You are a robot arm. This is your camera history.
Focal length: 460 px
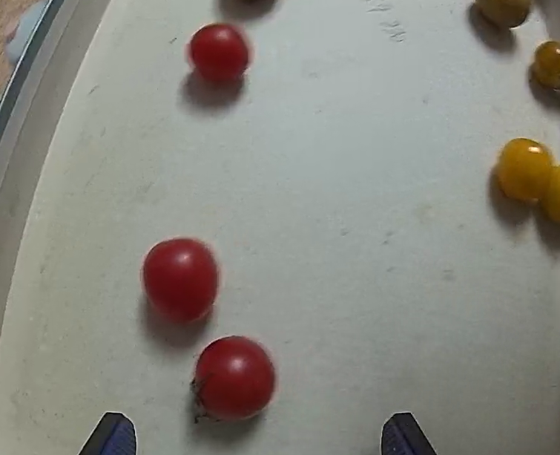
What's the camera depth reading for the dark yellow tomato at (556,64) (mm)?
163

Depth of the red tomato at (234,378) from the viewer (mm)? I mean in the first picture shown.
114

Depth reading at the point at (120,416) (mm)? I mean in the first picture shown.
103

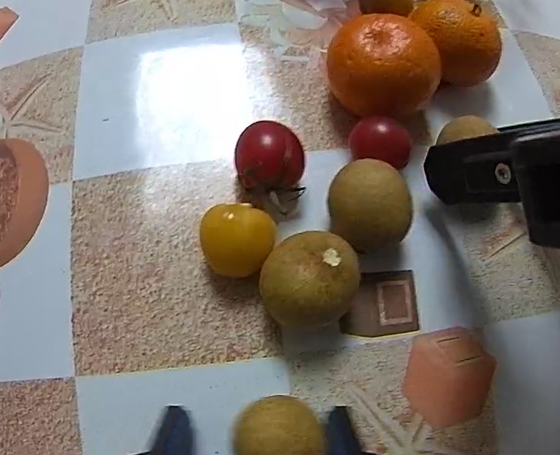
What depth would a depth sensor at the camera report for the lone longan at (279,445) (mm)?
99

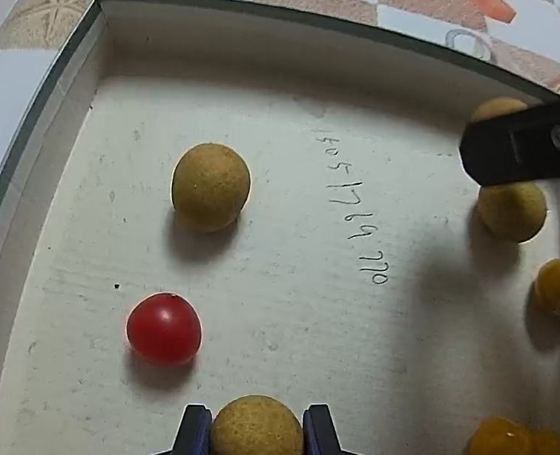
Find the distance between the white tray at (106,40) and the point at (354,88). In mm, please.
104

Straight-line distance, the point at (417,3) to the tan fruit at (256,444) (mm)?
229

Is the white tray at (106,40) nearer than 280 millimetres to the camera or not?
yep

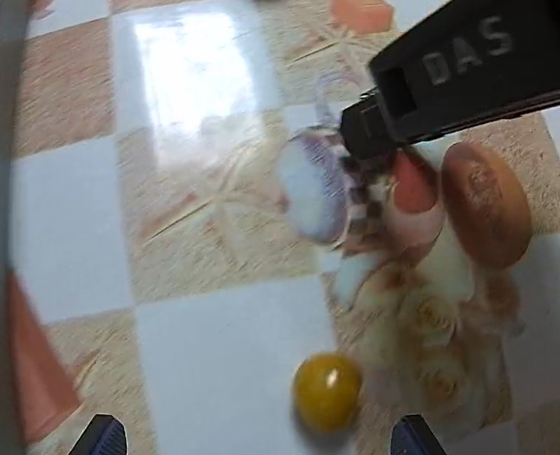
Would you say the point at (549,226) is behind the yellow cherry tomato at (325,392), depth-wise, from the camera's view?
yep

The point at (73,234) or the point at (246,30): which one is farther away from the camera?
point at (246,30)

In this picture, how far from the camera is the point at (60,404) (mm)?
131

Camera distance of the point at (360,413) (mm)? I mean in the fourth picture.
140

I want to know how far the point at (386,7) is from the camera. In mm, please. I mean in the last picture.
200

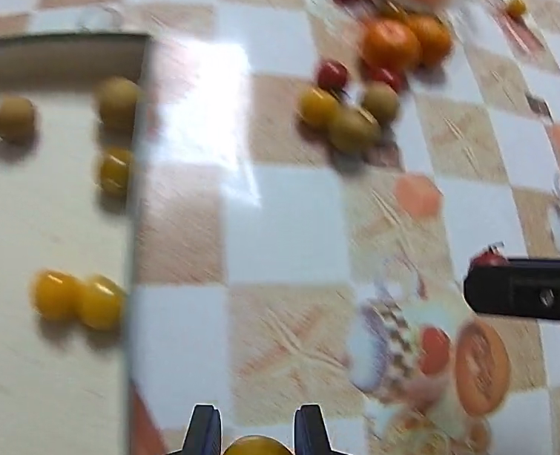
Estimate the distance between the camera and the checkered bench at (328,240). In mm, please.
236

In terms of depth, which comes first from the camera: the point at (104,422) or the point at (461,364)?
point at (104,422)

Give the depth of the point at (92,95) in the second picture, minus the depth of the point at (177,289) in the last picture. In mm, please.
-50

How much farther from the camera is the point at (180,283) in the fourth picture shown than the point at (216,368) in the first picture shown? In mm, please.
34

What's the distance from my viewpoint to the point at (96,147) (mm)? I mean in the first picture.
151

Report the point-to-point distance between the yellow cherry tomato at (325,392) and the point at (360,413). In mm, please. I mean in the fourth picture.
24

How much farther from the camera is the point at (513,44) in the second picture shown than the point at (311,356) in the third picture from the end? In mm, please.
43

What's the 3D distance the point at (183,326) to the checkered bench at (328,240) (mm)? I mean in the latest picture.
86

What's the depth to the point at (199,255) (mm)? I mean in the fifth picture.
218

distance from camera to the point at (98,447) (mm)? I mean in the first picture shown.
87

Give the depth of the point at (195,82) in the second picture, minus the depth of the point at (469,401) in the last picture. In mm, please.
-55

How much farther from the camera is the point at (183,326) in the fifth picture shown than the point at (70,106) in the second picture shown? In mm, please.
45

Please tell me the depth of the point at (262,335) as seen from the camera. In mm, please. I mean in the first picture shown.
136

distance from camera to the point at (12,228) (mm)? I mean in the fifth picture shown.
197

